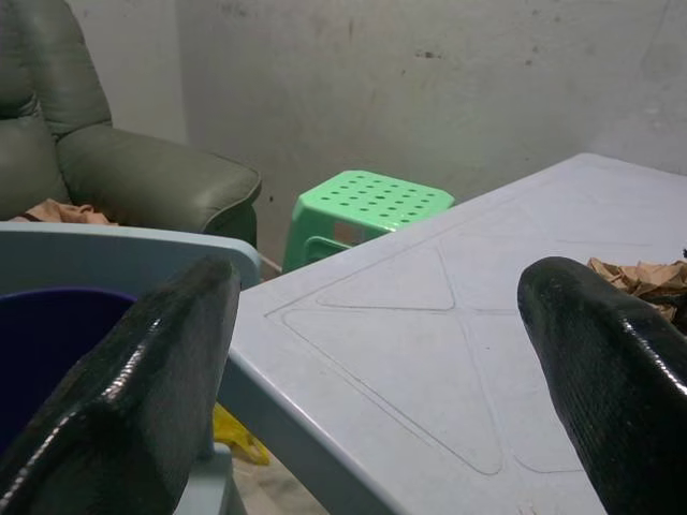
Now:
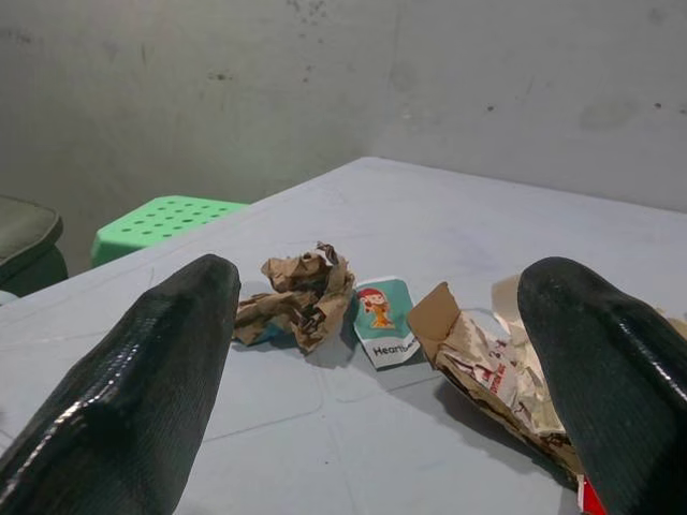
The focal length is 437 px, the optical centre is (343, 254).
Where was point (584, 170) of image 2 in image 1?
out of view
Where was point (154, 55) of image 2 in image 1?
[362, 29]
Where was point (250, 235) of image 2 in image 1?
[516, 225]
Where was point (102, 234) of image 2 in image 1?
[304, 199]
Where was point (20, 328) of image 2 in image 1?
[344, 290]
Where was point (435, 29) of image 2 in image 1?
out of view
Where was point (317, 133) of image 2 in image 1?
[529, 122]
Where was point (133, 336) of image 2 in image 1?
on the gripper
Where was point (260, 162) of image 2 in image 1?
[455, 147]
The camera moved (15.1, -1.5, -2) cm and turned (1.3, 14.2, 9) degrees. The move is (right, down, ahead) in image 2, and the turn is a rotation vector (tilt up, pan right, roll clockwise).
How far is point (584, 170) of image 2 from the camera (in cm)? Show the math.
In image 1: out of view, so can't triangulate
Depth ≈ 84.5 cm
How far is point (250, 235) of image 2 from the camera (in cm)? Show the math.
In image 1: (516, 225)
Lens distortion: small
Corrected for the turn = (516, 225) rotated by (-1.3, -14.2, -9) degrees = (395, 220)
Shift in x = 395 − 250 = 145 px
Pixels from centre = 395 − 343 = 52 px
Depth = (focal length × move right − pixels from centre × move ahead) ÷ shift = (437 × 15.1 − 52 × (-2)) ÷ 145 = (6598.7 − (-104)) ÷ 145 = 6702.7 ÷ 145 = 46.2 cm
